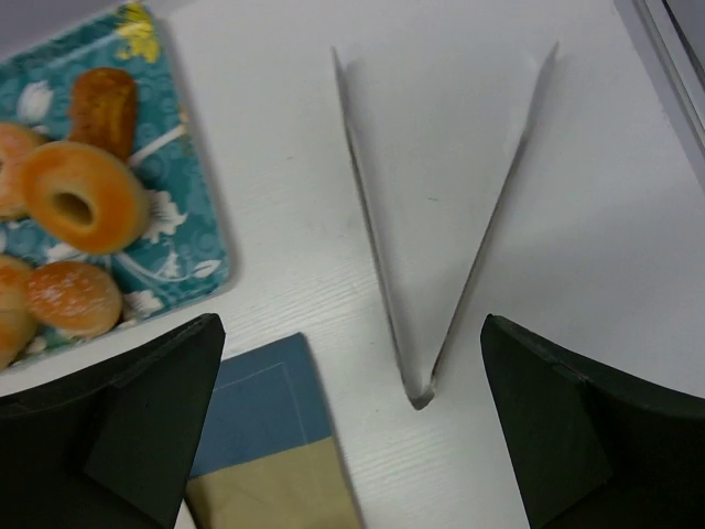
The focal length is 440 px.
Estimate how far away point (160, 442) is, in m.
0.104
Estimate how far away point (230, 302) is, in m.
0.354
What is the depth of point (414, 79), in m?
0.340
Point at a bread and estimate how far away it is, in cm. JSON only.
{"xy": [82, 193], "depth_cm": 32.2}
